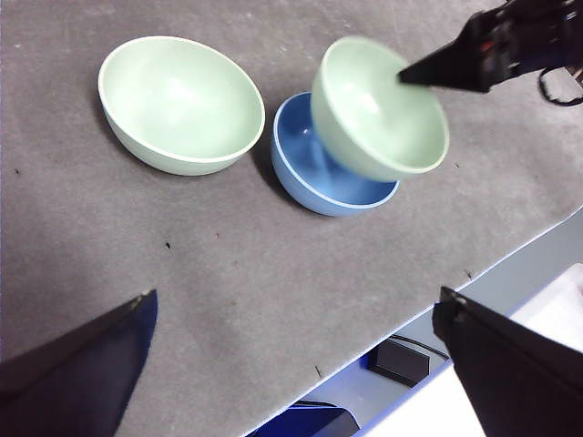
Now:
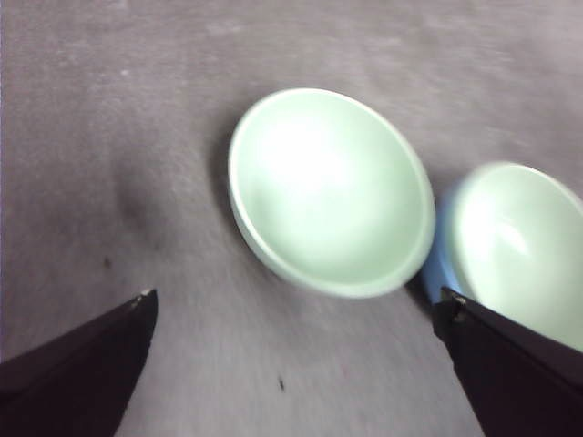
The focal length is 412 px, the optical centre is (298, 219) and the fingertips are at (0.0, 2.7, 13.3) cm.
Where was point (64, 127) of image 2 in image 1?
out of view
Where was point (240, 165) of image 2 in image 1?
[108, 94]
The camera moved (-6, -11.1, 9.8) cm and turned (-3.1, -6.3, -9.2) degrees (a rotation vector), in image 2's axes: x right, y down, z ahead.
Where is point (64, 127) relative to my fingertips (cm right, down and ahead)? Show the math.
Match in image 1: out of view, so can't triangulate
Depth ≈ 26.2 cm
Right of the camera ≈ -14.7 cm
Down from the camera ≈ -5.8 cm
From the fingertips = (right, down, depth) - fingertips = (-14.7, -5.8, 26.2) - (0.0, 2.7, 13.3) = (-14.7, -8.5, 12.9) cm
If I closed now, would that point be between the fingertips? no
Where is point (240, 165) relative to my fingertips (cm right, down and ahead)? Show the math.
Match in image 1: (108, 94)
Lens distortion: small
Corrected for the turn = (108, 94) rotated by (3.1, 6.3, 9.2) degrees = (181, 50)
Parallax in y = 50 - 165 = -115 px
Pixels from centre = 50 - 219 = -169 px
Depth = (focal length × move down - pixels from centre × move ahead) / parallax = (412 × (-11.1) - (-169) × 9.8) / (-115) = (-4573.2 - (-1656.2)) / (-115) = -2917 / (-115) = 25.4 cm
Right of the camera = (x - centre x) × depth / focal length = (240 - 298) × 25.4 / 412 = -3.6 cm
Down from the camera = (y - centre y) × depth / focal length = (165 - 219) × 25.4 / 412 = -3.3 cm
From the fingertips = (right, down, depth) - fingertips = (-3.6, -3.3, 25.4) - (0.0, 2.7, 13.3) = (-3.6, -6.0, 12.1) cm
If I closed now, would that point be between the fingertips? no
